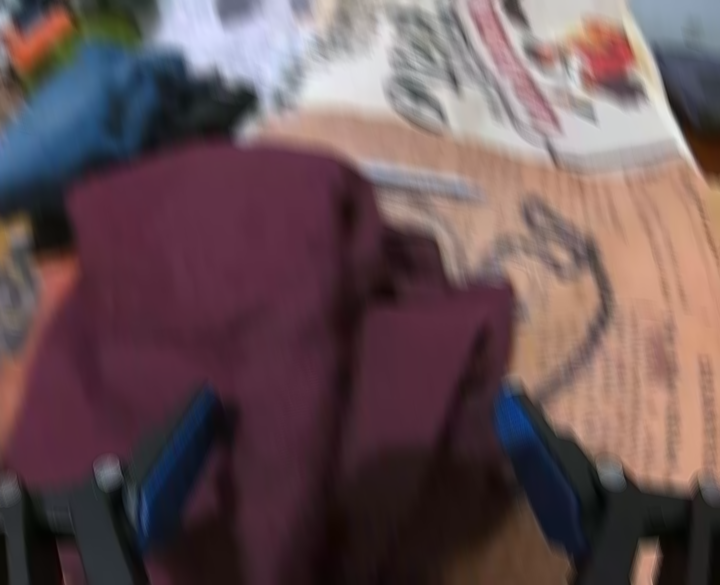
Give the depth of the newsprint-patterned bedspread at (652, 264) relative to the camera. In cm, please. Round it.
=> That's 18 cm.
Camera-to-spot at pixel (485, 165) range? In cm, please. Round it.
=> Estimated at 28 cm.
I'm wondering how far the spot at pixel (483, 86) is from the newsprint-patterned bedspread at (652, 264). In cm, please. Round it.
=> About 24 cm, straight-line.
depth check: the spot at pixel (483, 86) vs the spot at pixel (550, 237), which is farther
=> The spot at pixel (483, 86) is more distant.
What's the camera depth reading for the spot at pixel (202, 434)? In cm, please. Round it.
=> Around 9 cm.
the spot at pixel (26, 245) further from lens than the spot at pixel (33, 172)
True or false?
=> true
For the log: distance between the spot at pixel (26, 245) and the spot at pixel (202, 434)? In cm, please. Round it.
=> Just about 45 cm.
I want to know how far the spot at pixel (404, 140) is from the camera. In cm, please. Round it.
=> It's about 28 cm away.
